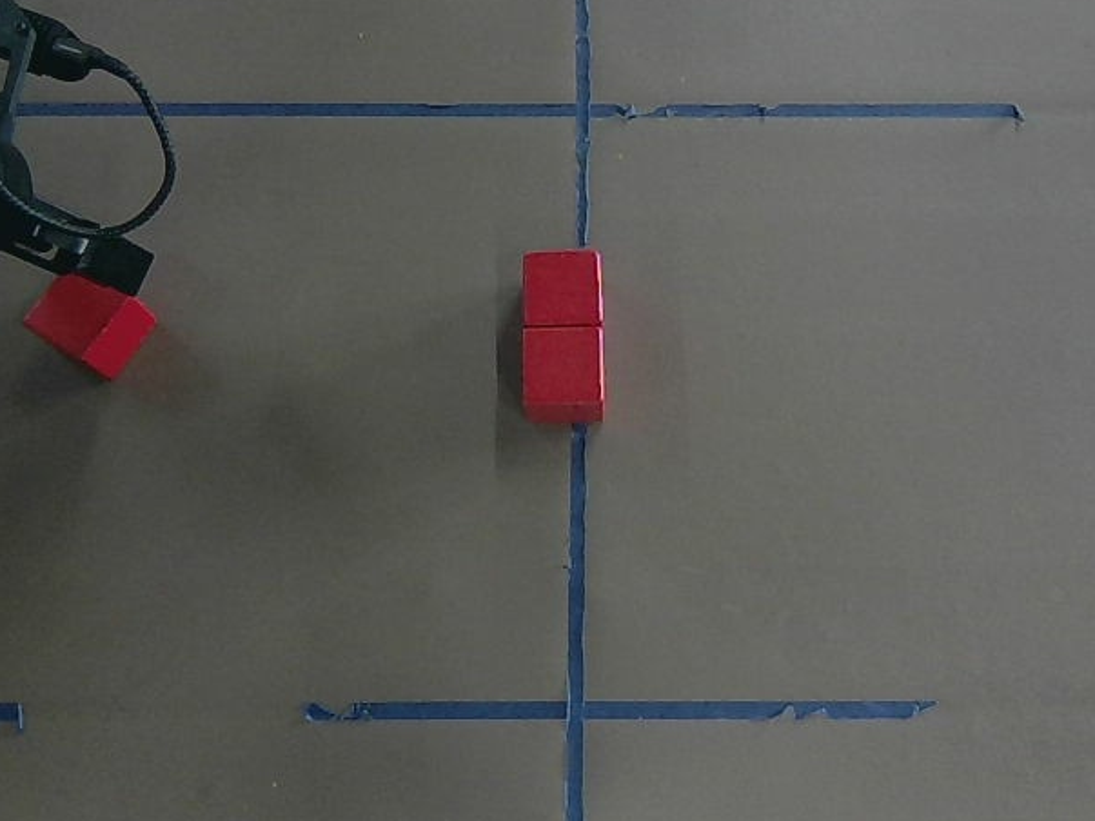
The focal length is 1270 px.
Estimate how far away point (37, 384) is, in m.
0.82
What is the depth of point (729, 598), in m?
0.78
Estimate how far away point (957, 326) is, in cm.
84.6
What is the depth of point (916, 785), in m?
0.74
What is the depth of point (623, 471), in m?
0.81
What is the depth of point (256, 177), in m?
0.88
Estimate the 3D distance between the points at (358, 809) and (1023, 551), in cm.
42.9
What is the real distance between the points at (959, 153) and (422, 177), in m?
0.38
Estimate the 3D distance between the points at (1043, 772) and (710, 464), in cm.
26.3
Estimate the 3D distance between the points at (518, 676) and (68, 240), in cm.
36.0
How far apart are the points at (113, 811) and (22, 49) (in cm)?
43.5
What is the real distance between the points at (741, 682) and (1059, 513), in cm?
22.7
